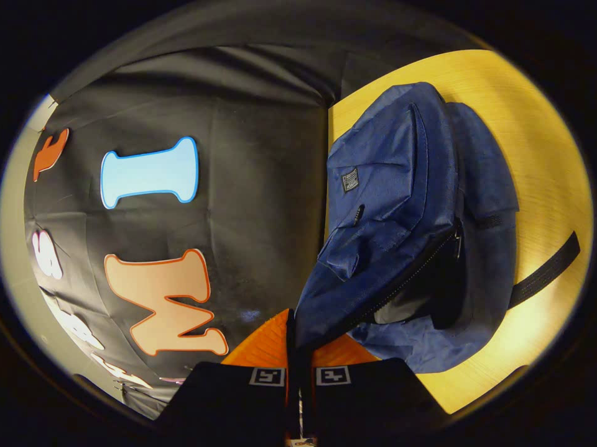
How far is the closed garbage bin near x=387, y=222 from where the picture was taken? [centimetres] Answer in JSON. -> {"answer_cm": null}
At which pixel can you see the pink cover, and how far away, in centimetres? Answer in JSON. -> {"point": null, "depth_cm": null}
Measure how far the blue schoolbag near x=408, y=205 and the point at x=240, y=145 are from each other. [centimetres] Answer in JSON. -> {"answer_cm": 41.1}
